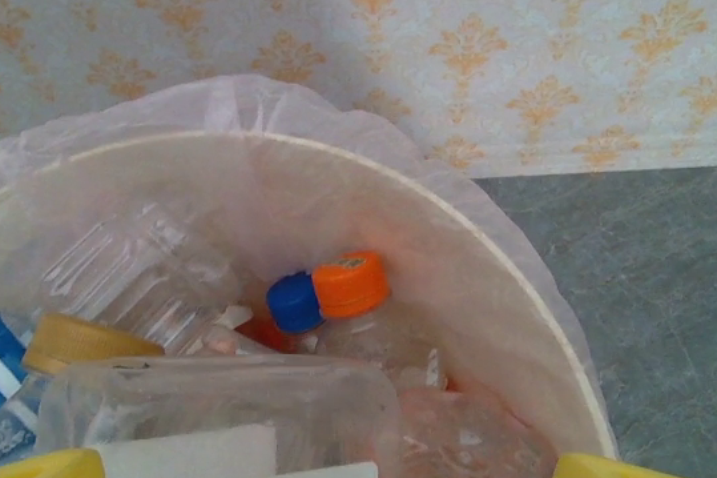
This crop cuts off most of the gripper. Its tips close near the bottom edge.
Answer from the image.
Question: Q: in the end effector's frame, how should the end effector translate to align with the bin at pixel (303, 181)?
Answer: 1.0 cm left; 1.8 cm up

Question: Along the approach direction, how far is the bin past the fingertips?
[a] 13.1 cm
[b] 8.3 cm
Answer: a

